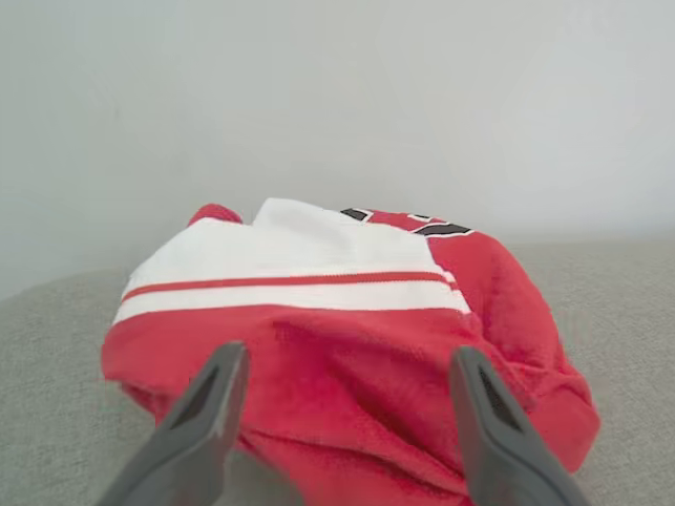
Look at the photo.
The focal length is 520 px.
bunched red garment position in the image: (357, 402)
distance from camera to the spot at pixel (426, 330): 14.0 cm.
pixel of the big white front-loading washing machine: Not in view.
